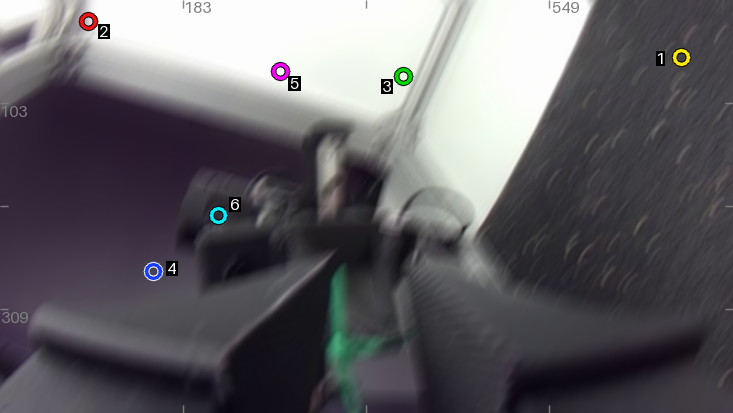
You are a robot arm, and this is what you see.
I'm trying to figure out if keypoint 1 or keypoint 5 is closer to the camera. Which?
keypoint 1
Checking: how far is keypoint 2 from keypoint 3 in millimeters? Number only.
680
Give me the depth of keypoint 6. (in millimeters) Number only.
299
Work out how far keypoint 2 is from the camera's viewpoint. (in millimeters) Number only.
601
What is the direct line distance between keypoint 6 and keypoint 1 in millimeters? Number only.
435
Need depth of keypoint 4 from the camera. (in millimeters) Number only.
1487
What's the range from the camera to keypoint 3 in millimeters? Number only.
796
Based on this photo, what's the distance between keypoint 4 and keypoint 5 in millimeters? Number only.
1165
